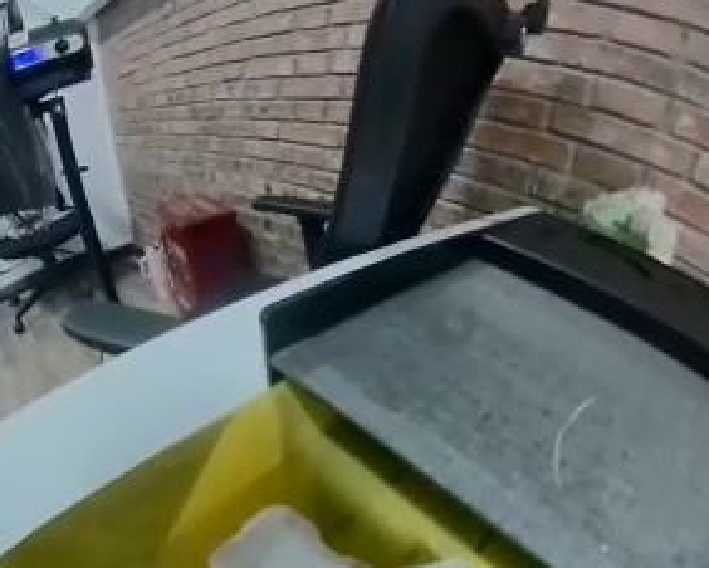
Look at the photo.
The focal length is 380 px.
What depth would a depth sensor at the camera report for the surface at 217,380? 0.215 m
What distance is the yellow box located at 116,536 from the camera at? 0.100 m
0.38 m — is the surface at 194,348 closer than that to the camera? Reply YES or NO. YES
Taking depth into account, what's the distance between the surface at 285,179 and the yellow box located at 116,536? 1.143 m
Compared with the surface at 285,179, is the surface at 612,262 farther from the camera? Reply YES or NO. NO
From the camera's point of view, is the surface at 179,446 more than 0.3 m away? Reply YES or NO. NO
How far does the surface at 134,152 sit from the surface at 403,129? 1.933 m
